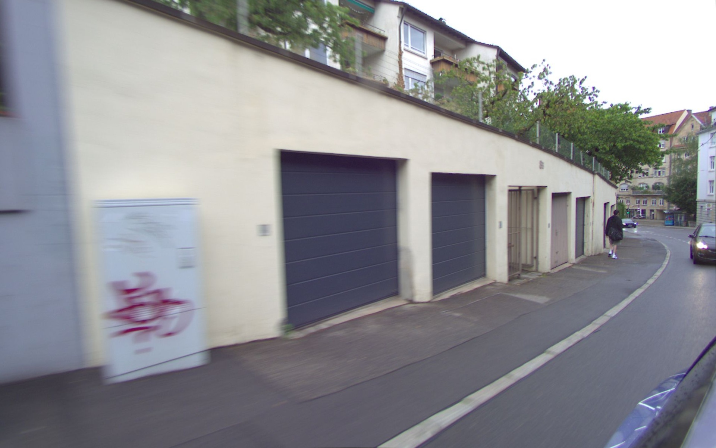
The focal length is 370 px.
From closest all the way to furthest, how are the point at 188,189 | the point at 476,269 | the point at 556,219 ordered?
1. the point at 188,189
2. the point at 476,269
3. the point at 556,219

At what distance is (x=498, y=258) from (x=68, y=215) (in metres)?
7.74

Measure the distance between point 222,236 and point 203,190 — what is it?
1.72 feet

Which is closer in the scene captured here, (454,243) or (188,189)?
(188,189)

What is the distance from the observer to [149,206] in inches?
126

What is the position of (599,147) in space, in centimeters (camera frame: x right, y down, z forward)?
(1754, -493, 2633)

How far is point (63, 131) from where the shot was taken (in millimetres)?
3061

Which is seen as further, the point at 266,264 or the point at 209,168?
the point at 266,264

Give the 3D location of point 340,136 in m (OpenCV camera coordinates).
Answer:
(-0.17, -1.11, 5.11)

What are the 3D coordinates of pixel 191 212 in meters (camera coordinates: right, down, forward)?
(-1.50, -0.07, 3.44)

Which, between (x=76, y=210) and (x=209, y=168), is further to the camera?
(x=209, y=168)

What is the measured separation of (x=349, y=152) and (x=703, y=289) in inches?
345

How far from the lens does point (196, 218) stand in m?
3.48

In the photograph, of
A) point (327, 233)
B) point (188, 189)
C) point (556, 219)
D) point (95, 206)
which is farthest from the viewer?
point (556, 219)

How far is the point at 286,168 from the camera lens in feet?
15.4

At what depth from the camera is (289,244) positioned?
474cm

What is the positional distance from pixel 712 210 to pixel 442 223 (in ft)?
233

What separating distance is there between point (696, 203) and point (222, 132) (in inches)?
3300

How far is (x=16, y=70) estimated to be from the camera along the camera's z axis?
288cm

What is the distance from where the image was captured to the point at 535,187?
10327 mm

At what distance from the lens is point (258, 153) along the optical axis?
14.0 ft

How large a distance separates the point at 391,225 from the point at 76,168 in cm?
433

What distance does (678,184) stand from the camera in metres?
64.4
